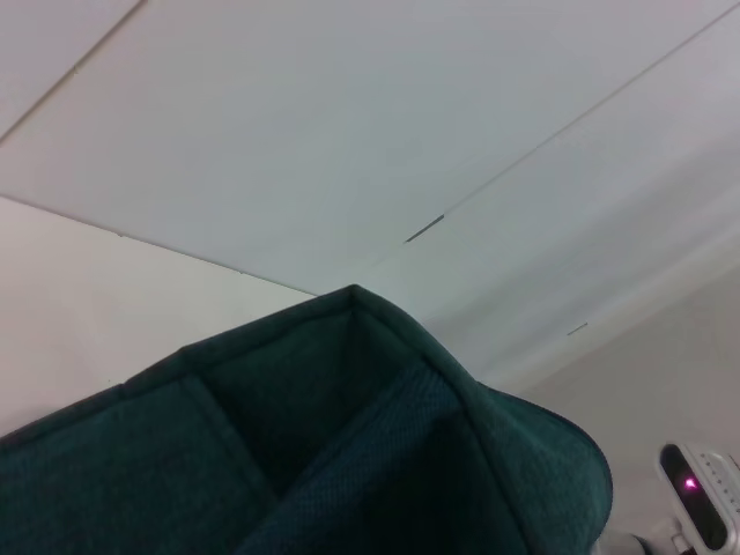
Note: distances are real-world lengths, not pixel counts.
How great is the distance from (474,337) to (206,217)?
63.2 cm

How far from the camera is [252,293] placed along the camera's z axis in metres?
0.58

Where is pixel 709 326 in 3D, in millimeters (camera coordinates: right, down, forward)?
(720, 96, 1479)

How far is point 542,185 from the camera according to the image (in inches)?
26.66

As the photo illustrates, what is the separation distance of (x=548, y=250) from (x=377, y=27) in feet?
1.69

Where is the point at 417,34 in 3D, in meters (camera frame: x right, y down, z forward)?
(0.032, -0.145, 0.416)

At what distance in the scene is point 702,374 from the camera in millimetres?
1475

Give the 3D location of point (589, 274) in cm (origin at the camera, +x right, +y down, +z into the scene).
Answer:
(32.5, -0.9, 101.6)

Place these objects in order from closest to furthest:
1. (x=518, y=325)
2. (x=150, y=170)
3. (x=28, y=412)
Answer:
(x=28, y=412), (x=150, y=170), (x=518, y=325)

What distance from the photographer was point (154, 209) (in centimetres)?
45.7

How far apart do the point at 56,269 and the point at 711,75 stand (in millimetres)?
561

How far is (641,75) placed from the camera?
573 millimetres

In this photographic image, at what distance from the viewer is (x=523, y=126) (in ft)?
1.84

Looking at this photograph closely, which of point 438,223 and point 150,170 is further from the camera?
point 438,223

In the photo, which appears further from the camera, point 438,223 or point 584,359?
point 584,359

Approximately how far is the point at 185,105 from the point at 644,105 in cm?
42.0

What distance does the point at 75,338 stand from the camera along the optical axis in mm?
373

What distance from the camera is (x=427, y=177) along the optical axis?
568 mm

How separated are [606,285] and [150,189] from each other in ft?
2.77

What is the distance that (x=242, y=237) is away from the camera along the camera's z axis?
530 millimetres

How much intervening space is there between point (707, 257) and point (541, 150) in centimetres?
77.5

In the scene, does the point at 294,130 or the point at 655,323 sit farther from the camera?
the point at 655,323

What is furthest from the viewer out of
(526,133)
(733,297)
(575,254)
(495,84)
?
(733,297)
